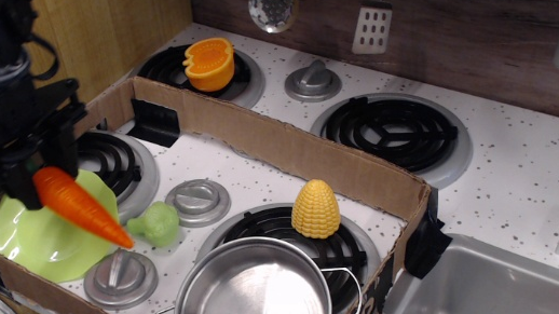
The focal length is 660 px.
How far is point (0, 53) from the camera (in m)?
0.377
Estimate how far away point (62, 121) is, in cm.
44.8
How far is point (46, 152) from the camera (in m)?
0.475
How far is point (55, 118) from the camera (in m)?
0.448
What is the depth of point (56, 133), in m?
0.446
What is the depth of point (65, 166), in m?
0.471
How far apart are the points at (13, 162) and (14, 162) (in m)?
0.001
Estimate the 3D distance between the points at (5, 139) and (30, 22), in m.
0.074
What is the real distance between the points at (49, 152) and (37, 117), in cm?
5.0
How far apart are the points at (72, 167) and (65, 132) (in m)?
0.033
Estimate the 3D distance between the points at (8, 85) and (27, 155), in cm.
6.7
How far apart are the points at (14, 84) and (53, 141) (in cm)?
6.4
